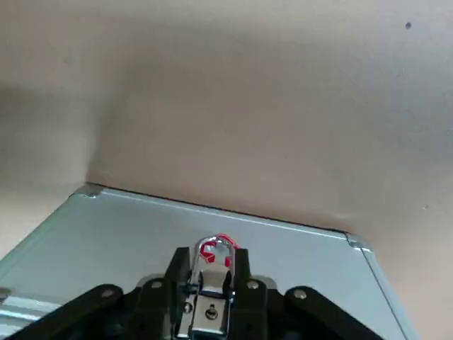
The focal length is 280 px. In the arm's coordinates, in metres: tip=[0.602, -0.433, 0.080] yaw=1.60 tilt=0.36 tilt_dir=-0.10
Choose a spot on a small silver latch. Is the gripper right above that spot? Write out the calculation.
Small silver latch: pixel (209, 312)
Spot straight below the gripper: (223, 188)
Error right in the image ≈ 0.001 m
Error up in the image ≈ -0.011 m
Image right, in the arm's axes = (cos(yaw), sin(yaw)) = (cos(1.60), sin(1.60)) = (-0.029, 1.000)
Image up, in the arm's axes = (-sin(yaw), cos(yaw)) = (-1.000, -0.029)
Move = error right * image right + error up * image up = 0.001 * (-0.029, 1.000) + (-0.011) * (-1.000, -0.029) = (0.011, 0.001) m
Target = tip + move = (0.602, -0.433) + (0.011, 0.001) = (0.613, -0.432) m
Length of the move = sqrt(0.011^2 + 0.001^2) = 0.011 m
Lined up (within 0.02 m)? 0.011 < 0.02, so yes
